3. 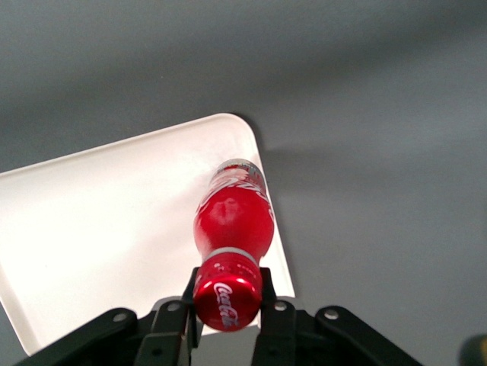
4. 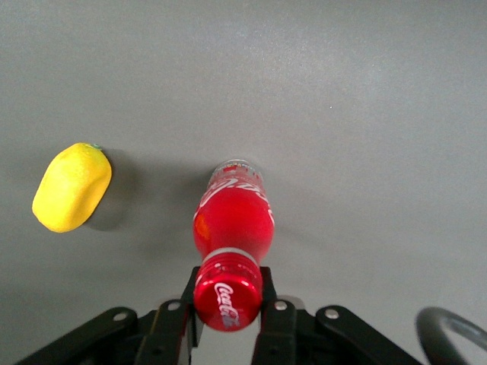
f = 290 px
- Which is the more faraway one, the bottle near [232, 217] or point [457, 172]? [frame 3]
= point [457, 172]
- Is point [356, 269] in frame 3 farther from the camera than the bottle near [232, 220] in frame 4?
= yes
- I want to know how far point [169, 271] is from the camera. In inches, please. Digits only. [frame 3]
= 14.5
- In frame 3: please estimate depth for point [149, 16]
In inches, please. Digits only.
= 12.2
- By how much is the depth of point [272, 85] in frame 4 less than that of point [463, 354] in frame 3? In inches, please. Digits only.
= 4.8
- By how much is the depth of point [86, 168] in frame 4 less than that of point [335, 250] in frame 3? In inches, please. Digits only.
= 4.9
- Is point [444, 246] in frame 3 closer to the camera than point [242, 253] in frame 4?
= no
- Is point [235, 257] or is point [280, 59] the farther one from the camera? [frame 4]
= point [280, 59]
